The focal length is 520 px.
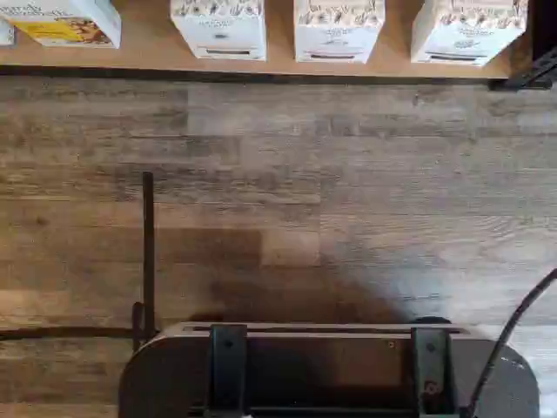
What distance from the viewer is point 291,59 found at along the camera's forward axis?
0.892 meters

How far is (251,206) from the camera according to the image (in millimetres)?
966

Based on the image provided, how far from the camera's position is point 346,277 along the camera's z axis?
960 millimetres

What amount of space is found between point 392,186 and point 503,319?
313mm

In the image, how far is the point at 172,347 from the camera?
0.631 metres

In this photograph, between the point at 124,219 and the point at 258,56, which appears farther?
the point at 124,219

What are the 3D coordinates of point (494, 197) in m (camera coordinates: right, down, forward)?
(0.378, -0.039, 0.957)

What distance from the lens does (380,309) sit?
3.149ft

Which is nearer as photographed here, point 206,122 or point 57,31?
point 57,31

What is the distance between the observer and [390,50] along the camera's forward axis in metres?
0.890

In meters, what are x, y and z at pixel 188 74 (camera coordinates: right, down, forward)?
(-0.175, -0.259, 0.946)

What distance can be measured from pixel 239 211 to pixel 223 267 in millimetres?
109

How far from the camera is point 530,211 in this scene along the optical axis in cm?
95.7

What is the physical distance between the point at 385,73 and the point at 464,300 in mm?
429

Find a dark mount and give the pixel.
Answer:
[321, 370]

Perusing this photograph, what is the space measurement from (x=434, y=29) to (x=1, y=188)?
0.802 metres

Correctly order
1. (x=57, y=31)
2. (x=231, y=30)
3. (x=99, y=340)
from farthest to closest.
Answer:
1. (x=99, y=340)
2. (x=57, y=31)
3. (x=231, y=30)

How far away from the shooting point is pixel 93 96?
976 millimetres
